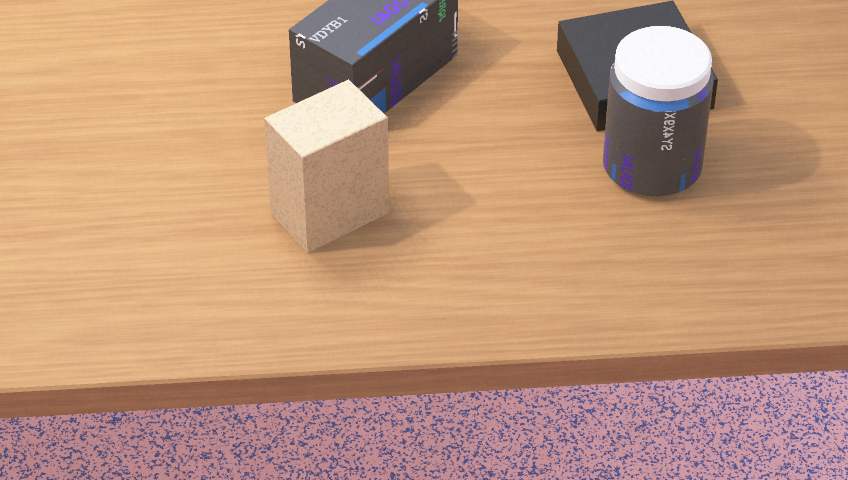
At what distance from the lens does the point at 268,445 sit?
85.23 inches

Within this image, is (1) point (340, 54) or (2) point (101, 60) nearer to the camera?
(1) point (340, 54)

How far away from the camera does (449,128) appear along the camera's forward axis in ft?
5.229

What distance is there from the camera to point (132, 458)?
2.153m

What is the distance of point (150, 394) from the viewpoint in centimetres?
142.9

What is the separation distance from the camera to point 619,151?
1.522 meters

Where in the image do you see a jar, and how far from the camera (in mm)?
(658, 111), 1478 mm

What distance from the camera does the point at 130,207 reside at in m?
1.535

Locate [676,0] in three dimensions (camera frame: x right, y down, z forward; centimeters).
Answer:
(19.9, -18.9, 169.8)

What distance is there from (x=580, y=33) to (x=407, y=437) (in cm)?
66.8

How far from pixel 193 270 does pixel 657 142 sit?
335 millimetres

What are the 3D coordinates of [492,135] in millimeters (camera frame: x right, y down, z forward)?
(51, -77, 1589)

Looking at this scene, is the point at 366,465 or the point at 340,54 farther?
the point at 366,465

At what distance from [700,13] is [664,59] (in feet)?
0.706

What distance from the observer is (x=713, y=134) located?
1.590 metres

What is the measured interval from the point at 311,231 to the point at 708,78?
0.294 m

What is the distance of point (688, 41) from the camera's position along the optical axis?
149.8 cm

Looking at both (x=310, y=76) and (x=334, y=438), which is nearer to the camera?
(x=310, y=76)
